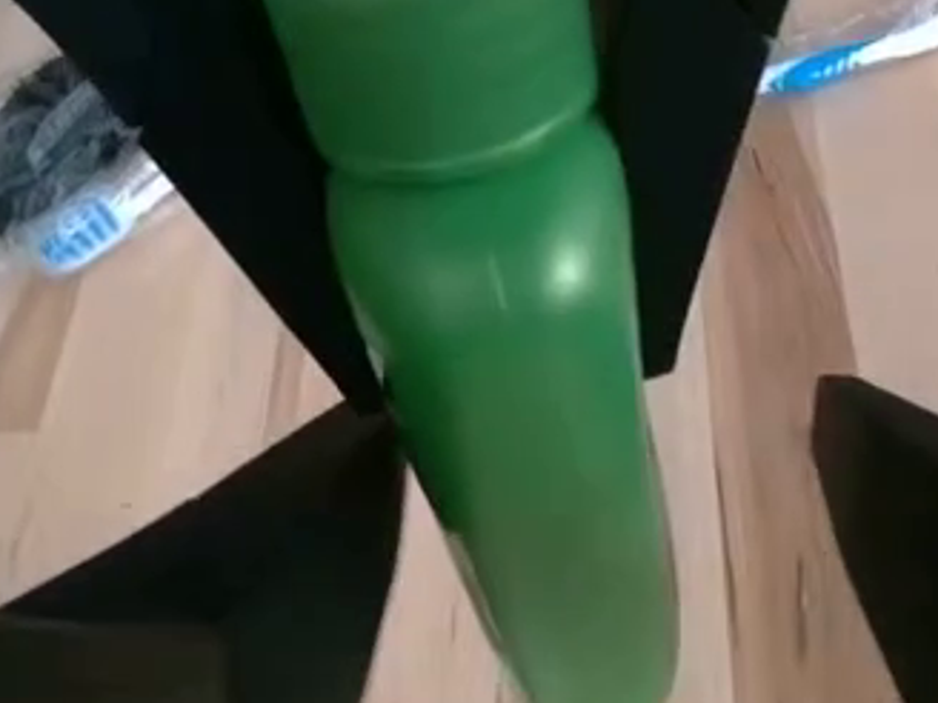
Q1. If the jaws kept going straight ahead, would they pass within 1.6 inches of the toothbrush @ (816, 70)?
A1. No

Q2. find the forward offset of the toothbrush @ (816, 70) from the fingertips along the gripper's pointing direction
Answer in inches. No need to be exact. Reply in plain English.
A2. Measured along the approach axis, the fingertips are short of the toothbrush @ (816, 70) by 9 inches.

